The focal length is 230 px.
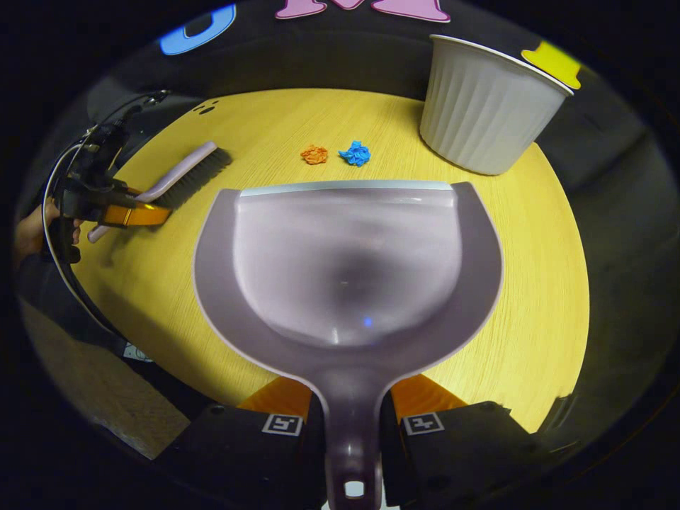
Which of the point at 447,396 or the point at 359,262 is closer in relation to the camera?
the point at 447,396

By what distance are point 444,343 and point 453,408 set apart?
0.184 feet

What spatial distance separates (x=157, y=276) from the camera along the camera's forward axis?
0.245 m

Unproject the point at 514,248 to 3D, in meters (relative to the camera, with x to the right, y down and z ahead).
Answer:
(0.234, -0.012, 0.239)

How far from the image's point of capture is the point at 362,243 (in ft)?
0.570

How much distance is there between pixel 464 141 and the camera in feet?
0.822

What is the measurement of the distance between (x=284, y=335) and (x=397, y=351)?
0.080 metres

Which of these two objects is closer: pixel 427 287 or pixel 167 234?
pixel 427 287

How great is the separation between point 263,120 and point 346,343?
19.75 inches

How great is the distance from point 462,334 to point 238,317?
0.477ft

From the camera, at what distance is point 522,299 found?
208 millimetres

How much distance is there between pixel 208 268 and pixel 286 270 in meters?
0.061

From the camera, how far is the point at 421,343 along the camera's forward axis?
129 millimetres

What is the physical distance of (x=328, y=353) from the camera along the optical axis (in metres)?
0.139

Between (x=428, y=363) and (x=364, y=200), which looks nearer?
(x=428, y=363)

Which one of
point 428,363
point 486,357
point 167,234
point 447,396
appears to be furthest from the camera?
point 167,234

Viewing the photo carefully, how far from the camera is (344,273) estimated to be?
0.554 feet

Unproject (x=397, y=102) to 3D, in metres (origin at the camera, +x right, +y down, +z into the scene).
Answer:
(0.130, -0.417, 0.414)

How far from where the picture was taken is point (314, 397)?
9.2 centimetres

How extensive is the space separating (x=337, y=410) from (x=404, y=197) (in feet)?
0.565

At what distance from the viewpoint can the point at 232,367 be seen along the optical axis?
7.61 inches

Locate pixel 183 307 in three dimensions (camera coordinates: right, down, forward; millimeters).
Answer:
(-195, 72, 225)

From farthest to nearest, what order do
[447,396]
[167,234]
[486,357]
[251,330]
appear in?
[167,234], [486,357], [251,330], [447,396]
